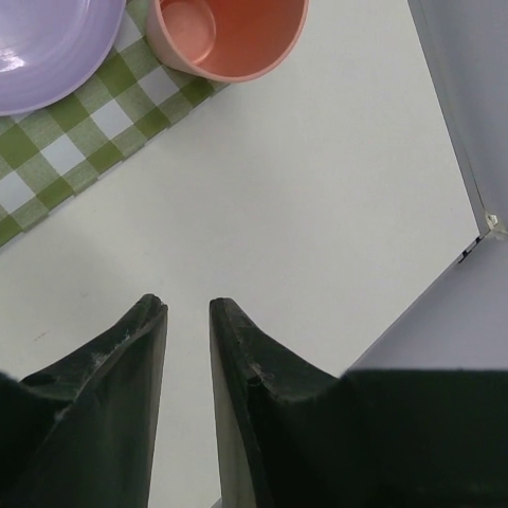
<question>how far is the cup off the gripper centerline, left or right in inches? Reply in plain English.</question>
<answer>Close to 1.2 inches right.</answer>
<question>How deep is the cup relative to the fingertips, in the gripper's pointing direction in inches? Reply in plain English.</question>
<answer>Close to 9.7 inches.</answer>
